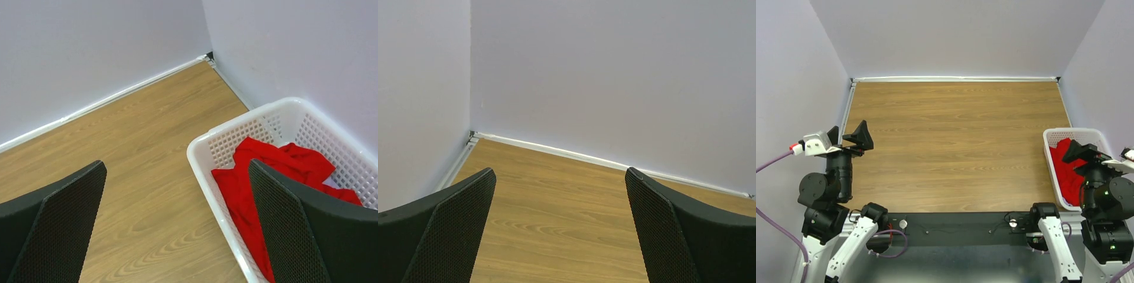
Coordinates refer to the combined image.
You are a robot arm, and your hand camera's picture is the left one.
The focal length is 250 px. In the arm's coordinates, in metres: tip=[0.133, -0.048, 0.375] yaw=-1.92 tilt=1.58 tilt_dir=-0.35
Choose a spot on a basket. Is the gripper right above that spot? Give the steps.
Basket: at (199, 159)
Spot straight below the gripper: (234, 281)
Error right in the picture ~ -0.034 m
Error up in the picture ~ 0.195 m
Picture right, in the arm's axes = (cos(yaw), sin(yaw)) = (cos(-1.92), sin(-1.92)) = (-0.342, -0.940)
Picture up, in the arm's axes = (-sin(yaw), cos(yaw)) = (0.940, -0.342)
Move = error right * picture right + error up * picture up = -0.034 * (-0.342, -0.940) + 0.195 * (0.940, -0.342) = (0.195, -0.035) m
Target = tip + move = (0.133, -0.048) + (0.195, -0.035) = (0.328, -0.083) m
Distance to move = sqrt(0.195**2 + (-0.035)**2) = 0.198 m
Lined up (within 0.02 m)? 0.198 >= 0.02, so no
